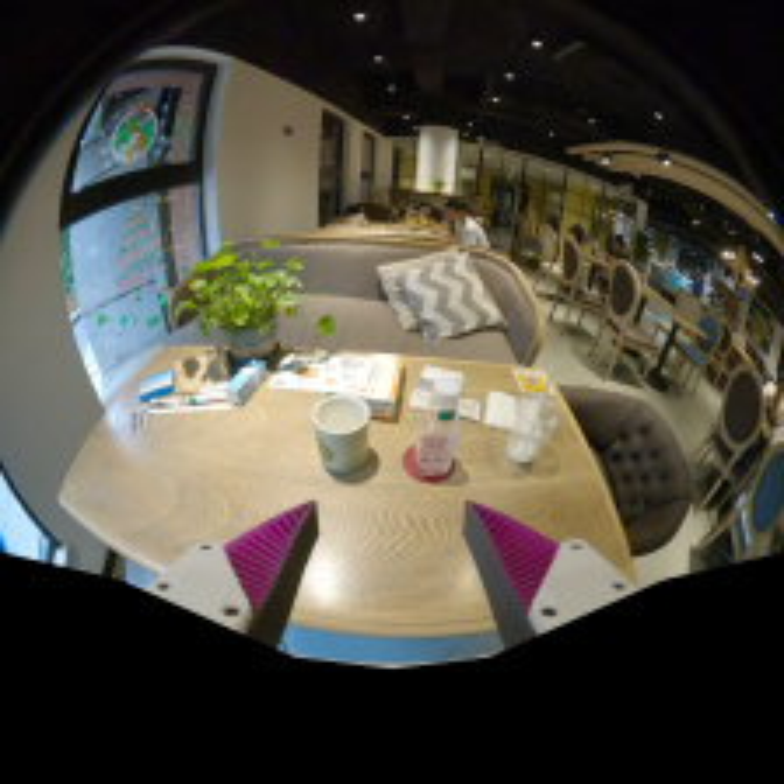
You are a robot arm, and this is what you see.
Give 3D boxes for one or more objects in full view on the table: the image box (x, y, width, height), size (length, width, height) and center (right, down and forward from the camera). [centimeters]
- white ceramic mug: [312, 392, 59, 80]; [9.2, 8.5, 9.7]; [-7.7, 7.0, 48.2] cm

